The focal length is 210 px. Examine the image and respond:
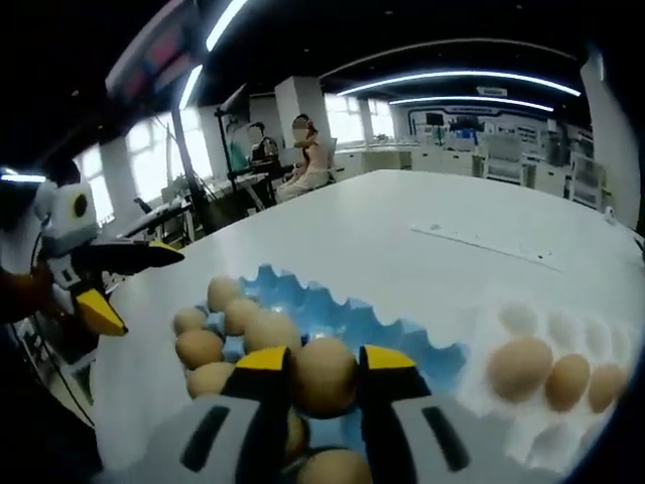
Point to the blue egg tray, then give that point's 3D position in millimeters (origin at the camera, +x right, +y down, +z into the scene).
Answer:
[403, 338], at (56, 64, 136)

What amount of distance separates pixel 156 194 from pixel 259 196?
2.713 meters

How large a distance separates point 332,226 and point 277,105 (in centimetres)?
444.6

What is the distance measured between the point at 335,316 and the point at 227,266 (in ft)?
0.793

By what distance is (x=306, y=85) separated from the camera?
3.264 m

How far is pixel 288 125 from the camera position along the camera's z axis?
3.680 meters

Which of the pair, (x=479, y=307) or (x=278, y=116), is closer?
(x=479, y=307)

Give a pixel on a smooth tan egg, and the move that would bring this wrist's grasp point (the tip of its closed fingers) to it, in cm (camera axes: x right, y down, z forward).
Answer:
(323, 376), offset (-1.2, 1.0, -3.3)

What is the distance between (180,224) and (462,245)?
84.18 inches

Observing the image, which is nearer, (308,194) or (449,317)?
(449,317)

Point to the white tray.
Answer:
[524,323]

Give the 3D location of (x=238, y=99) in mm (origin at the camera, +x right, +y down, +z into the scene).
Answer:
(-673, -1165, 1238)

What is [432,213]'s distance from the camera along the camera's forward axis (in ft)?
1.296

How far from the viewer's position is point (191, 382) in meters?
0.094

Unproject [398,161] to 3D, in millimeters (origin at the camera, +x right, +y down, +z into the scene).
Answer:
(1291, -1542, 3350)

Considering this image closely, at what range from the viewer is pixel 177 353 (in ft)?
0.406

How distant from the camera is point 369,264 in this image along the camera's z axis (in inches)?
10.77

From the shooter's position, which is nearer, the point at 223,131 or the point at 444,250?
the point at 444,250

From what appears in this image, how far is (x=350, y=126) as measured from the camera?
510.4cm

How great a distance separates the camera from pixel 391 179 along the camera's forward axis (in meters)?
0.730
